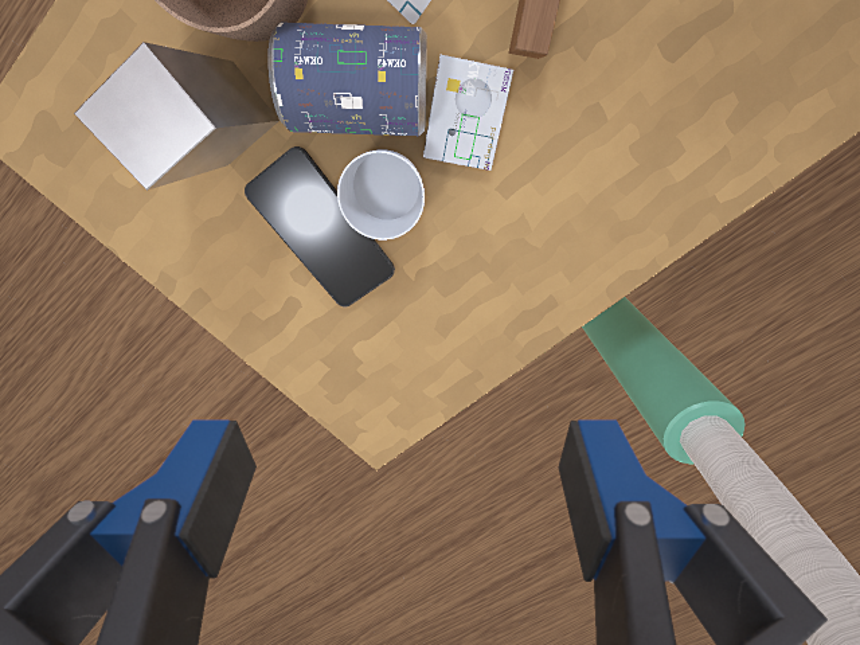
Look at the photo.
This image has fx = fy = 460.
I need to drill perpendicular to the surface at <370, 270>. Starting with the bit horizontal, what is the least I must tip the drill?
90°
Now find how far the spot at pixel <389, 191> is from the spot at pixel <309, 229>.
83 mm
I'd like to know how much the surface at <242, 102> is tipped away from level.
90°
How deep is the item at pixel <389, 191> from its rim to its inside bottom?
49 mm
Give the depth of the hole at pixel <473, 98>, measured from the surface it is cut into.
6 mm
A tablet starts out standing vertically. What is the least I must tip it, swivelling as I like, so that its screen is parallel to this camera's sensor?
65°
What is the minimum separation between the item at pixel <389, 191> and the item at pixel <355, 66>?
11 mm
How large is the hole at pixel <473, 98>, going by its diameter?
30 mm
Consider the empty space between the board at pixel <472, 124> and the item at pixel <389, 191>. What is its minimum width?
11 mm
